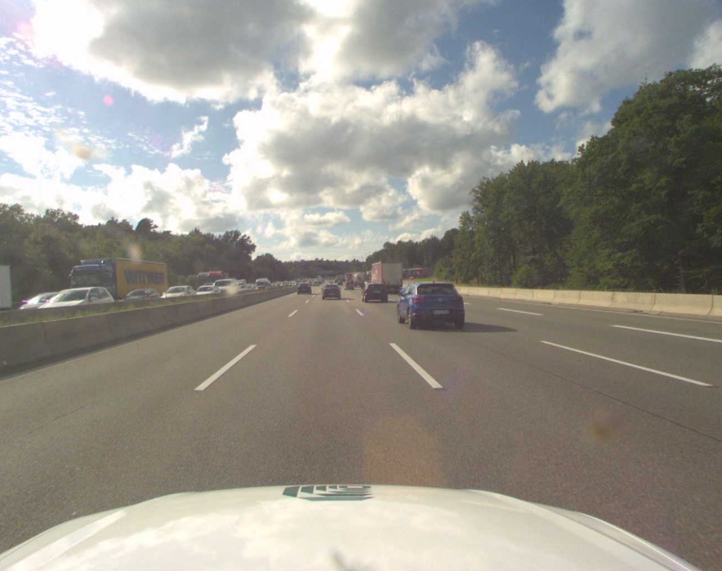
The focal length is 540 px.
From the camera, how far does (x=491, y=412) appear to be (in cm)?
631

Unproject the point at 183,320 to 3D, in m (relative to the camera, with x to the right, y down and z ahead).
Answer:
(-7.52, 1.46, 22.11)

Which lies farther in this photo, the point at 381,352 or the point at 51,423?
the point at 381,352

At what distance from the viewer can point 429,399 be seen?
7.09m

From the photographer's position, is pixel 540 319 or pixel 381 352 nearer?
pixel 381 352

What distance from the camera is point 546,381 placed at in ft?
26.9

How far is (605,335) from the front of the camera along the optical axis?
1474 cm

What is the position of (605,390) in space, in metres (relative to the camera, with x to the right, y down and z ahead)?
(3.22, 1.38, 7.53)

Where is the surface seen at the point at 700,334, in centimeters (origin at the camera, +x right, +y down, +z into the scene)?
(884, 125, 1500)

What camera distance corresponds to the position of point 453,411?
6.48 meters

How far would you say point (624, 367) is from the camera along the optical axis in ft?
31.0

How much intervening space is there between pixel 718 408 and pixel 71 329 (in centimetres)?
1284

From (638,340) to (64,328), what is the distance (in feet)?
45.1

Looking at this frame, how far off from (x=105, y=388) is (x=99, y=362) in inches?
127

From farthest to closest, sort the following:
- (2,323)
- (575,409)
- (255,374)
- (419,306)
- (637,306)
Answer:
(637,306) → (419,306) → (2,323) → (255,374) → (575,409)

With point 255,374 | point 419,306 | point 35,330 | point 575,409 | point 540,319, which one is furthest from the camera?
point 540,319

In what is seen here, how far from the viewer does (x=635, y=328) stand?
1685cm

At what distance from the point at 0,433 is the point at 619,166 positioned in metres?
63.2

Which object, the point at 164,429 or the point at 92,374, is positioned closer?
the point at 164,429

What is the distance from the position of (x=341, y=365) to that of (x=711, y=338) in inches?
377

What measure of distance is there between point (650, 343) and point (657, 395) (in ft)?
20.7

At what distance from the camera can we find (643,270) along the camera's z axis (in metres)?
68.5

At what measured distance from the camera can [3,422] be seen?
5.82m
